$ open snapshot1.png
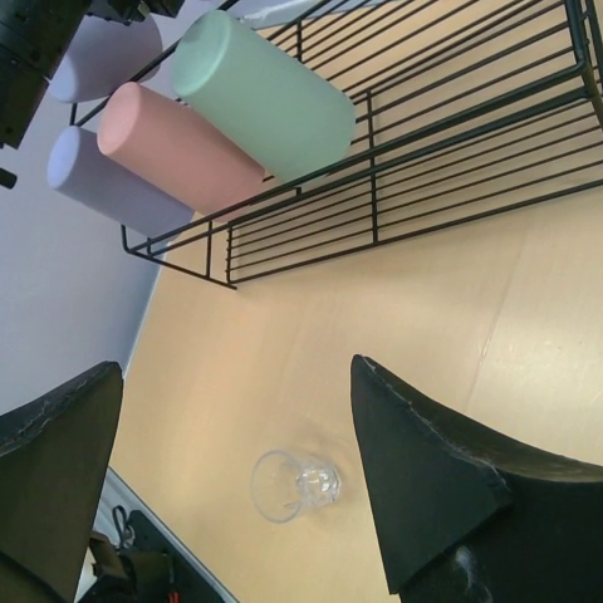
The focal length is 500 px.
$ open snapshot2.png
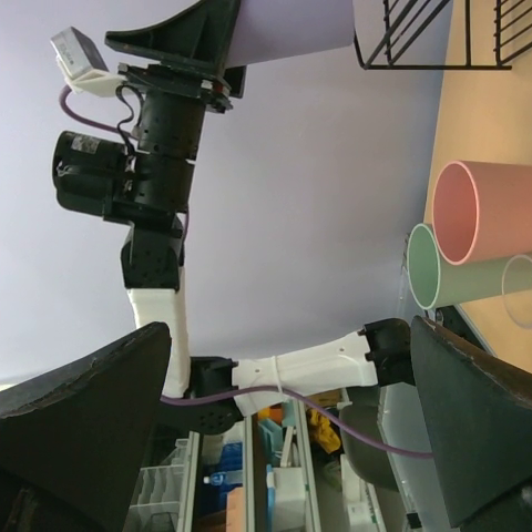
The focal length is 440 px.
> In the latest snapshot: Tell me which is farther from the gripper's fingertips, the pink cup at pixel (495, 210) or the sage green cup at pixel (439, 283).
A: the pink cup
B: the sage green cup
B
